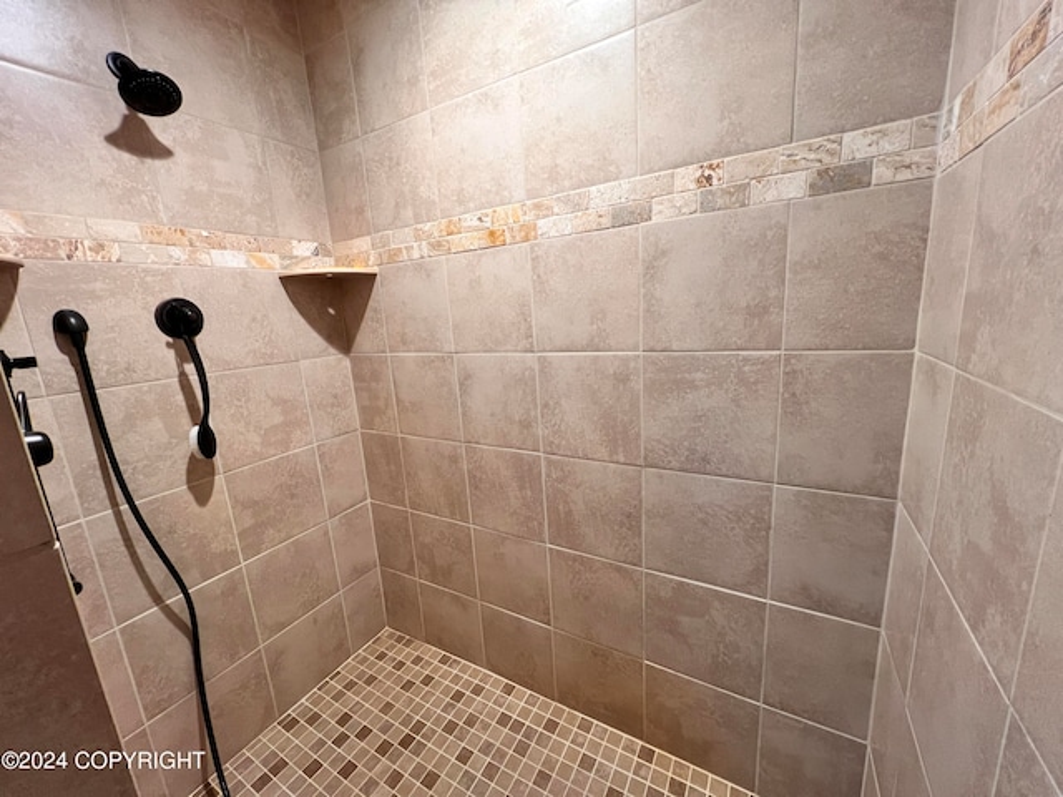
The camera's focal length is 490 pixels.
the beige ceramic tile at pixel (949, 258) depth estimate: 76.5 cm
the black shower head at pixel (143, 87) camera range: 103.7 cm
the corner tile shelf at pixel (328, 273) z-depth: 133.0 cm
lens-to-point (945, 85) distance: 80.0 cm
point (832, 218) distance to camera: 89.0 cm
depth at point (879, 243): 86.7 cm
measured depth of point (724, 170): 95.3 cm
